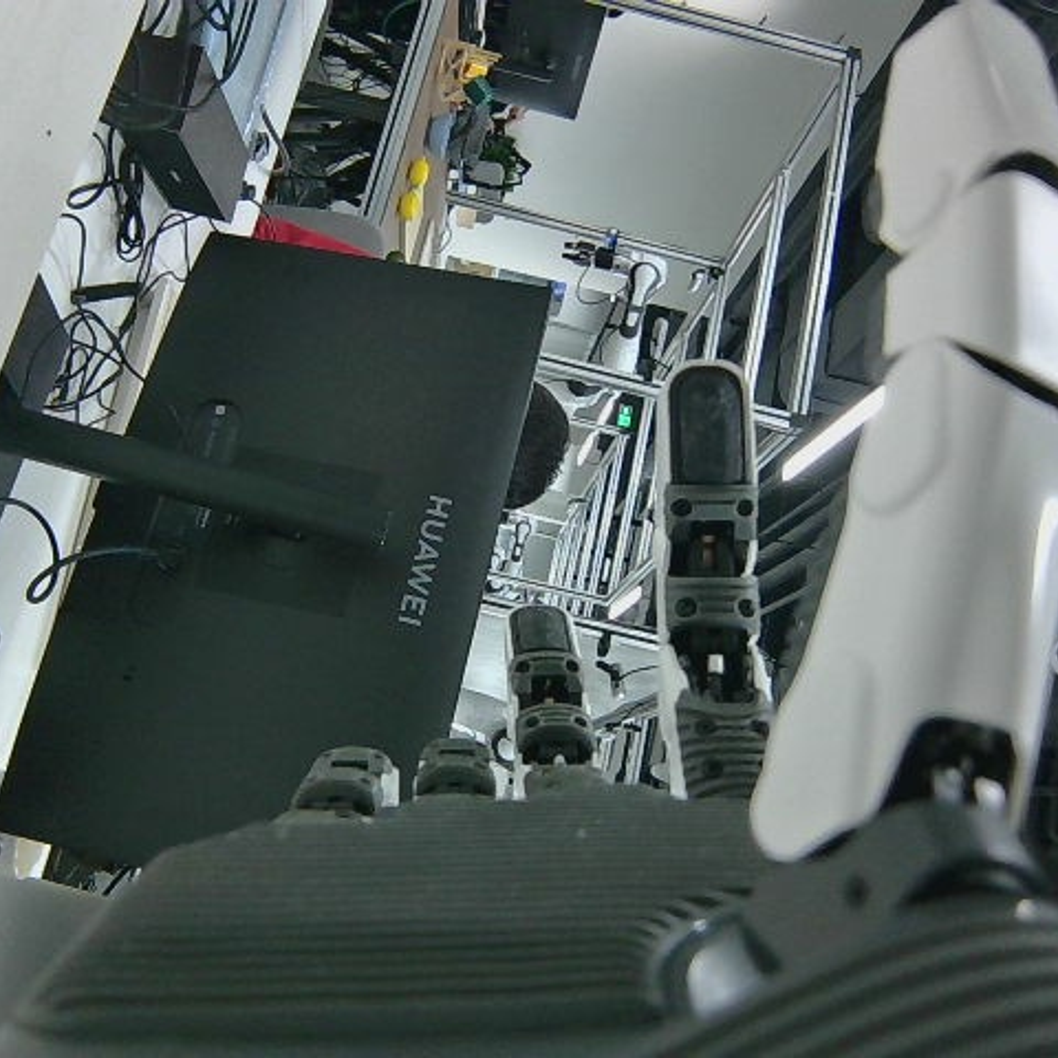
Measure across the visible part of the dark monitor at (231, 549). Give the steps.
True size ≈ 31.8 cm
Endpoints: (96, 513), (475, 614)
Size in pixels = √((475 - 96)² + (614 - 513)²) = 392 px
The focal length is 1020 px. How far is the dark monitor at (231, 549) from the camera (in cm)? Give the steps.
Depth = focal length × true size / size in pixels = 1020 × 31.8 / 392 = 82.7 cm
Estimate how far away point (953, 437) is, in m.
0.090
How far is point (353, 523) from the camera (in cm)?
74.1
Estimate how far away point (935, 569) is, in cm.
8.7
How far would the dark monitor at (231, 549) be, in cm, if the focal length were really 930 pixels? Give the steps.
Depth = focal length × true size / size in pixels = 930 × 31.8 / 392 = 75.4 cm
